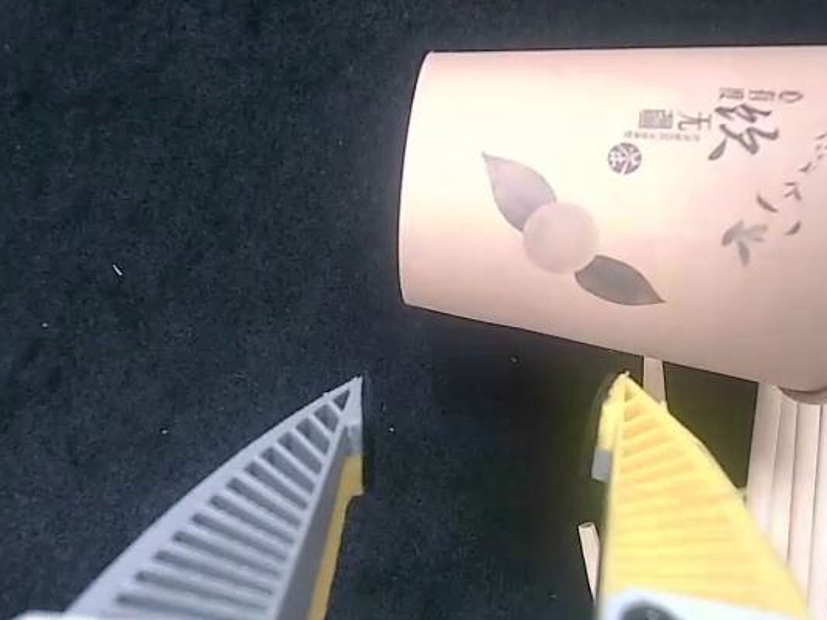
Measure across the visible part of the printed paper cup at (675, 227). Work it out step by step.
Physical span ≈ 5.7 cm
Opposite edges: (666, 49), (682, 363)
Apparent span = √((682 − 666)² + (363 − 49)²) = 314 px
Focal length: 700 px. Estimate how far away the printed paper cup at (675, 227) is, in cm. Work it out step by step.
Depth = focal length × physical span ÷ apparent span = 700 × 5.7 ÷ 314 = 12.7 cm
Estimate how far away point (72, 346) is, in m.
0.18
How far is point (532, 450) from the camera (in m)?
0.18
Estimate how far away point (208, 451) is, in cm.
17.5
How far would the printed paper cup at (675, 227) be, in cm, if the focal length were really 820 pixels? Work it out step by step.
Depth = focal length × physical span ÷ apparent span = 820 × 5.7 ÷ 314 = 14.9 cm
